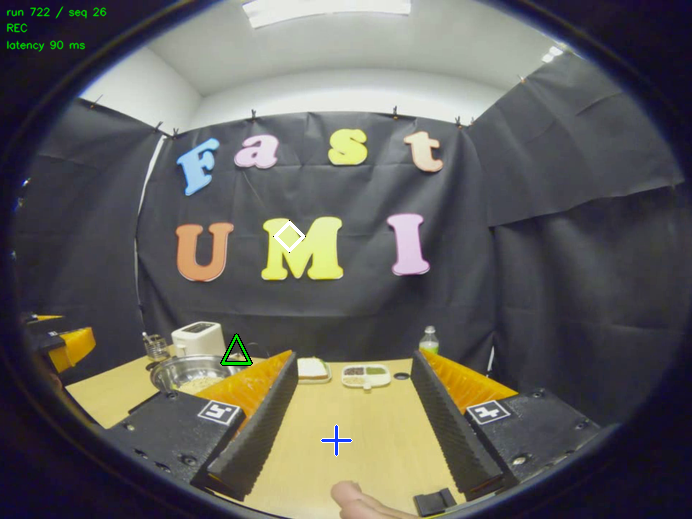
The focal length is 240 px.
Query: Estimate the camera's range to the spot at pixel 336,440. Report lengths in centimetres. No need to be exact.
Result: 35 centimeters
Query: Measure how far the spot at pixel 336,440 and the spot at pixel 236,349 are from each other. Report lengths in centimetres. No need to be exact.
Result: 71 centimeters
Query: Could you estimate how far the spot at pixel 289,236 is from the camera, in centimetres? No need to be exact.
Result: 100 centimeters
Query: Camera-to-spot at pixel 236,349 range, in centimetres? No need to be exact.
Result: 89 centimeters
